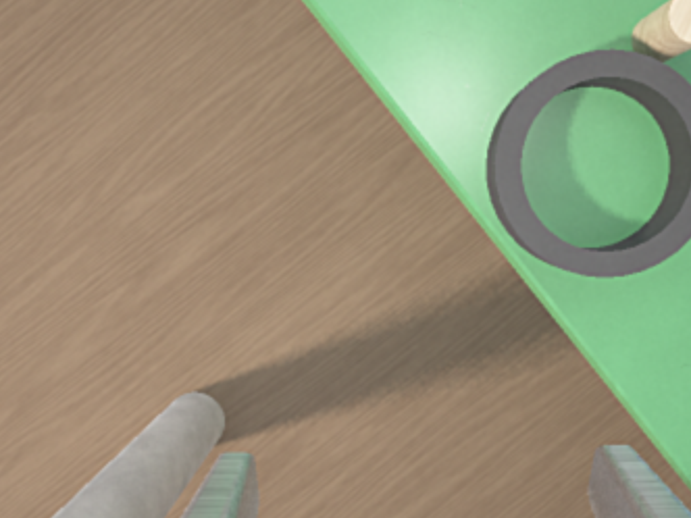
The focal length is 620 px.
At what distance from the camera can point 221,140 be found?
36.81 inches

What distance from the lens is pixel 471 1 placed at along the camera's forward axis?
0.284m

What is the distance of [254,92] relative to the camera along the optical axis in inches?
36.44

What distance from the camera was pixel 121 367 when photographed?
3.199ft

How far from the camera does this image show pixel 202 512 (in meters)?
0.099

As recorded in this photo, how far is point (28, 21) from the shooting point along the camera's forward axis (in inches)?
36.88

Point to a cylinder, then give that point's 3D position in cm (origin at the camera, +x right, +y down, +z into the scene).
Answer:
(679, 23), at (13.7, -9.6, 24.3)

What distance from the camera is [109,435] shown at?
0.986 metres

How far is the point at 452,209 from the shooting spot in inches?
36.34
